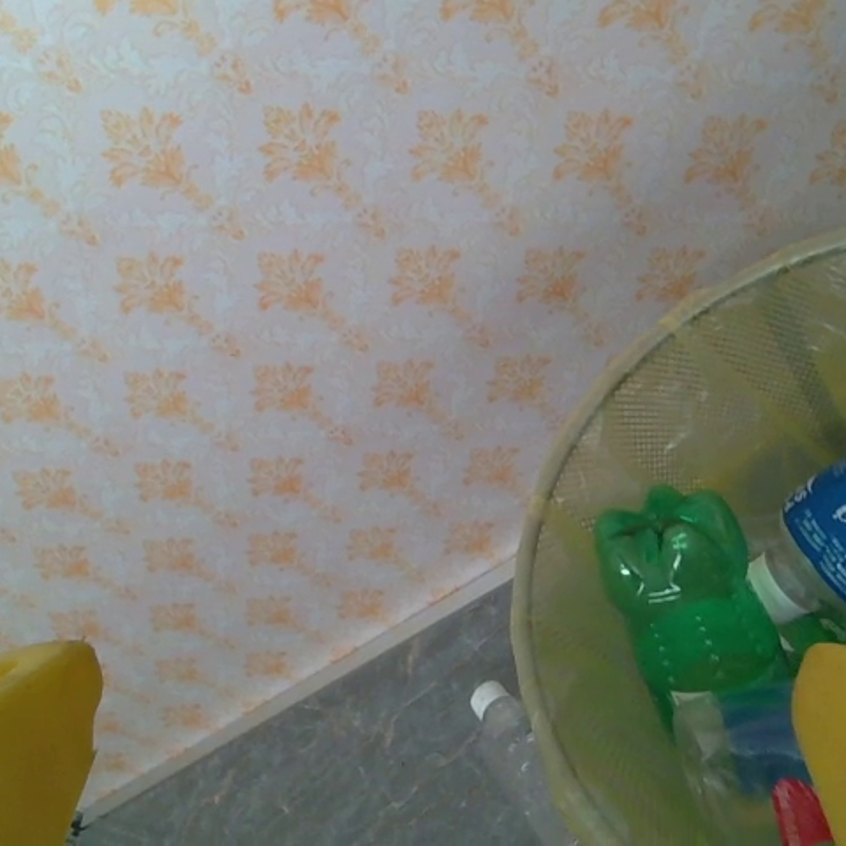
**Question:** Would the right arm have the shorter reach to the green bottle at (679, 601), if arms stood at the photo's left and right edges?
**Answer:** yes

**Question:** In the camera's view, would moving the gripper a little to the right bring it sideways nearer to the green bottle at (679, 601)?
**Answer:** yes

